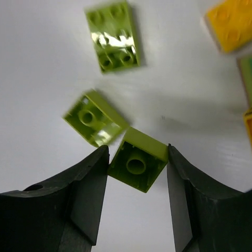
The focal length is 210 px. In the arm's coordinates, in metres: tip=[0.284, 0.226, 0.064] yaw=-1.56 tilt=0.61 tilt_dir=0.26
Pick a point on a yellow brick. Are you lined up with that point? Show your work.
Yellow brick: at (235, 17)
Going straight down, the gripper lands at: (136, 150)
Offset right in the picture ≈ 0.063 m
Offset up in the picture ≈ 0.089 m
Picture right, in the arm's axes = (cos(yaw), sin(yaw)) = (cos(-1.56), sin(-1.56)) = (0.011, -1.000)
Picture up, in the arm's axes = (-sin(yaw), cos(yaw)) = (1.000, 0.011)
Move = offset right · picture right + offset up · picture up = 0.063 · (0.011, -1.000) + 0.089 · (1.000, 0.011) = (0.090, -0.062) m
Target = tip + move = (0.284, 0.226) + (0.090, -0.062) = (0.374, 0.164) m
Length of the move = √(0.090² + (-0.062)²) = 0.109 m
Lined up (within 0.02 m)? 0.109 ≥ 0.02, so no
